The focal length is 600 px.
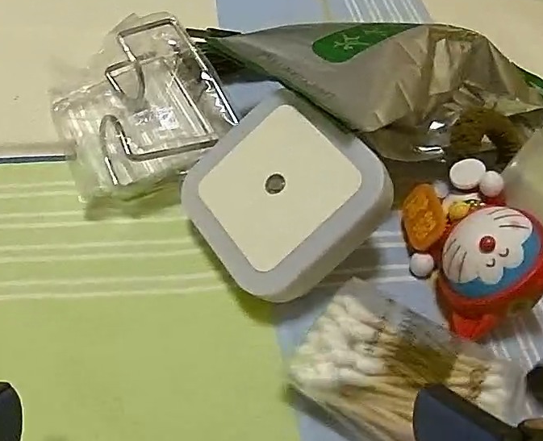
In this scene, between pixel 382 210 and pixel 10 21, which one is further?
pixel 10 21

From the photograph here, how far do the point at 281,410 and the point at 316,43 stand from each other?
0.482ft

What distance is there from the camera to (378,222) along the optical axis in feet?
0.680

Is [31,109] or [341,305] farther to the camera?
[31,109]

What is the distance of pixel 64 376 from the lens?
19.2 centimetres

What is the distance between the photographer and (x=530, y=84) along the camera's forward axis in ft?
1.002

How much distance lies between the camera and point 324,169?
0.679 ft

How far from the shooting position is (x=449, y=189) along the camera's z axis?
0.857 ft

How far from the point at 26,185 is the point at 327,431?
0.521 ft

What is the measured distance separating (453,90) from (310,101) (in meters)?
0.092

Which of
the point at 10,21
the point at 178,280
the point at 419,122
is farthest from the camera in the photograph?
the point at 10,21

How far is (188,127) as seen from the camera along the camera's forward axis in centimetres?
24.4

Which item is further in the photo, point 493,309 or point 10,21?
point 10,21

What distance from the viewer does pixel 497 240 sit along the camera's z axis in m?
0.207

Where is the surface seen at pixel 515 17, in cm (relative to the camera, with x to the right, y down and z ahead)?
(18.7, -15.4, 41.4)

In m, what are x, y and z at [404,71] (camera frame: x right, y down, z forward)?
(0.055, -0.061, 0.238)

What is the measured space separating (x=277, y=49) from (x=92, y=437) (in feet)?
0.540

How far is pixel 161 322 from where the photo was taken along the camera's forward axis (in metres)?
0.213

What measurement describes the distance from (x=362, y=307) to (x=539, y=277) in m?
0.068

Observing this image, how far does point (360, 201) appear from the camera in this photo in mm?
199

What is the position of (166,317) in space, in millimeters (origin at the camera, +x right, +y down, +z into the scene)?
(-38, 35, 214)

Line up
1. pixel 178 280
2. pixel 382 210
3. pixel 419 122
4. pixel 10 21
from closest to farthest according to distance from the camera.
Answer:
pixel 382 210 < pixel 178 280 < pixel 419 122 < pixel 10 21

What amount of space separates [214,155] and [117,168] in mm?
41
